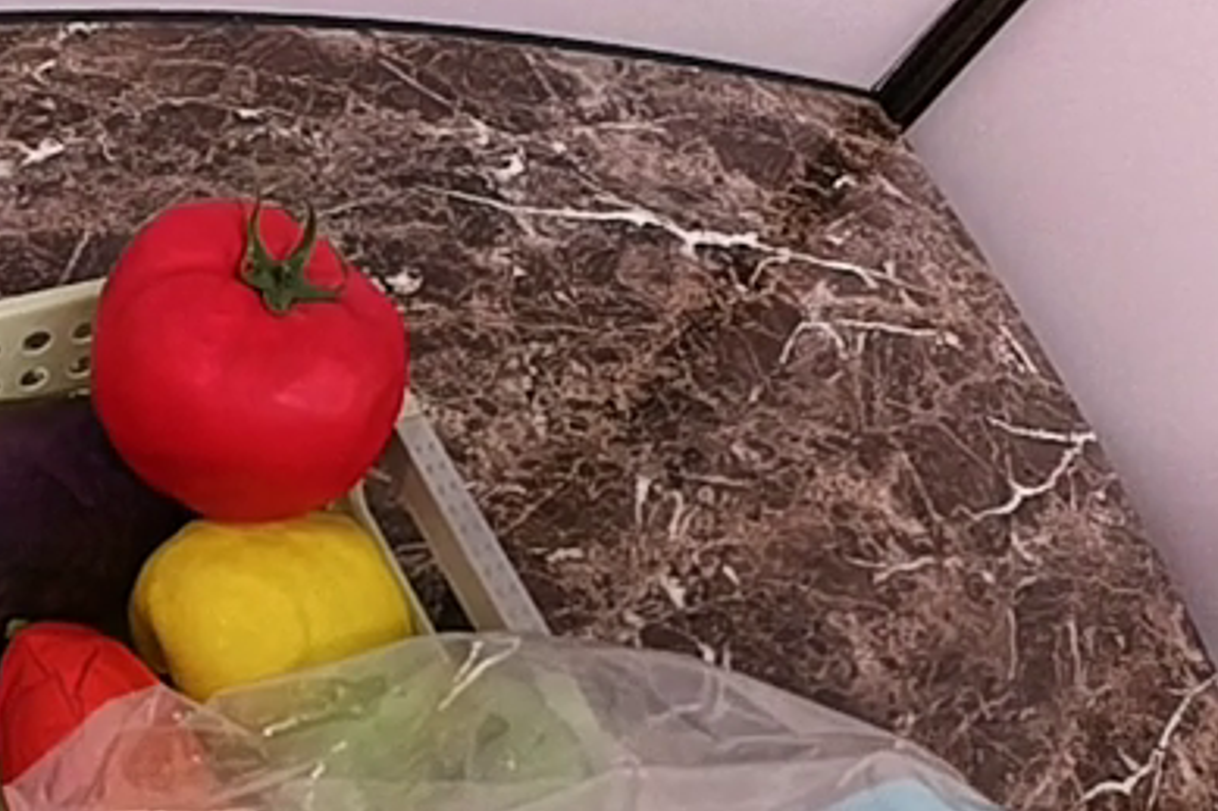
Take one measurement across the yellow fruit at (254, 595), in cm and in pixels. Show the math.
True size ≈ 7.0 cm
Endpoints: (132, 632), (387, 555)
Size in the image = sqrt((387 - 132)^2 + (632 - 555)^2) = 266 px
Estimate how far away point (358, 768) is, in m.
0.210
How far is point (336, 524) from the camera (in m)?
0.278
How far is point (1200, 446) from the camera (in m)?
0.636
